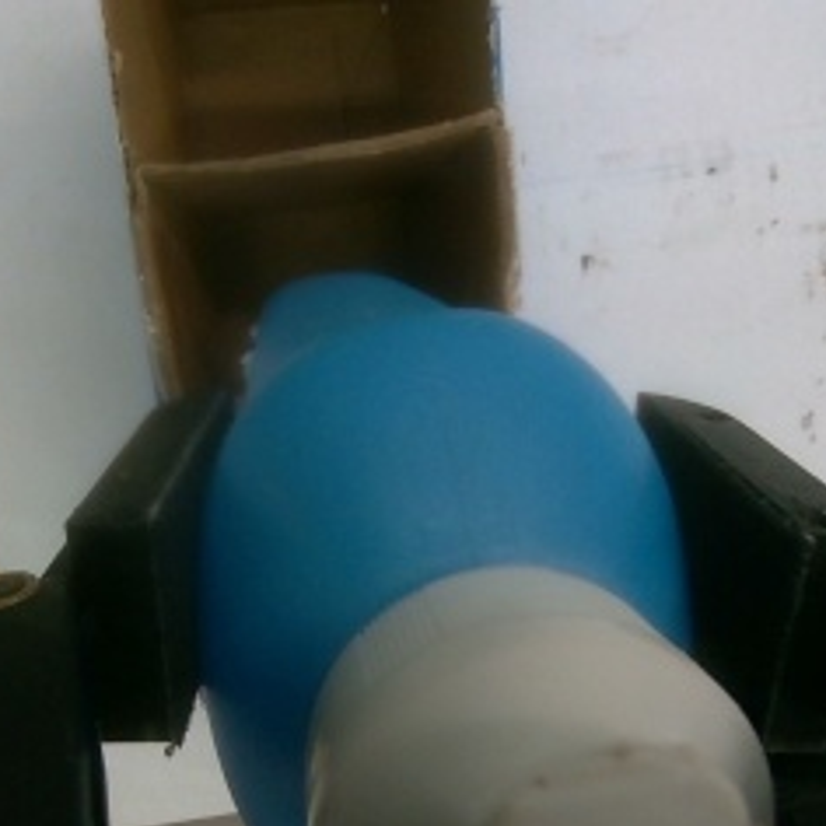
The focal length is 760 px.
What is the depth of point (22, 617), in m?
0.069
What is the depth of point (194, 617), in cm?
8.6
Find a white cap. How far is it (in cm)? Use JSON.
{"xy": [523, 722], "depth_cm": 5.4}
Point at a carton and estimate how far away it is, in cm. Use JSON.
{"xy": [327, 103], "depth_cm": 34.8}
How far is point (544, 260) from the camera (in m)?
0.369
